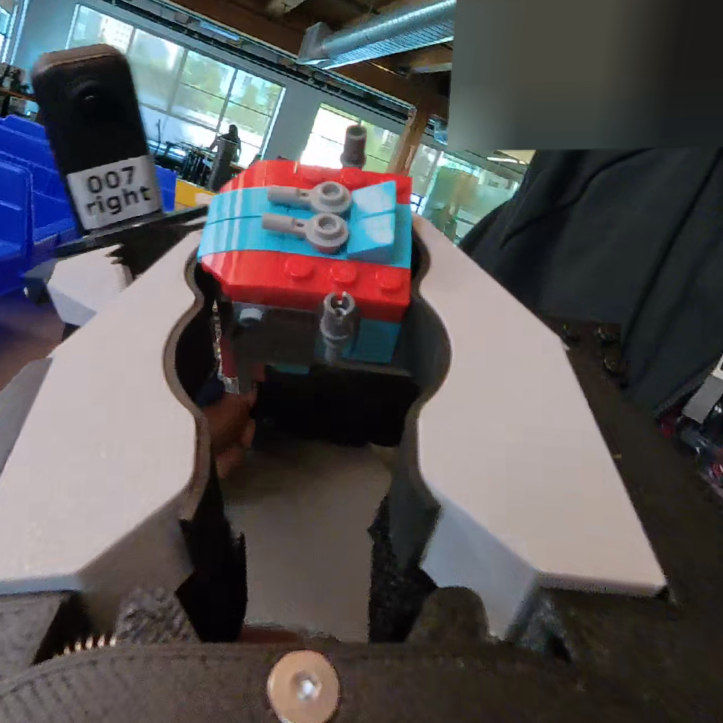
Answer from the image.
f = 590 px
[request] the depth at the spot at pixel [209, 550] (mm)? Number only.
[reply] 243
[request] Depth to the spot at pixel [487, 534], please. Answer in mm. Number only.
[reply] 71
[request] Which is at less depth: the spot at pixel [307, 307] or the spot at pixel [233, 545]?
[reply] spot at pixel [307, 307]
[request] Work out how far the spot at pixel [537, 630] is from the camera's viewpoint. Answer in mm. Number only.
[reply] 68
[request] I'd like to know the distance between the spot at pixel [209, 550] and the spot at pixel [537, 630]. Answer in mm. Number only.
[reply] 199
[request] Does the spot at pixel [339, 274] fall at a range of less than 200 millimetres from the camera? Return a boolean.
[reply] True
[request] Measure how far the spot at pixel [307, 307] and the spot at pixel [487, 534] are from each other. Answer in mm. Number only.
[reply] 53
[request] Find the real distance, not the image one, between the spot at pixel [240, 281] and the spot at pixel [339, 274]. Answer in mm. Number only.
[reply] 18
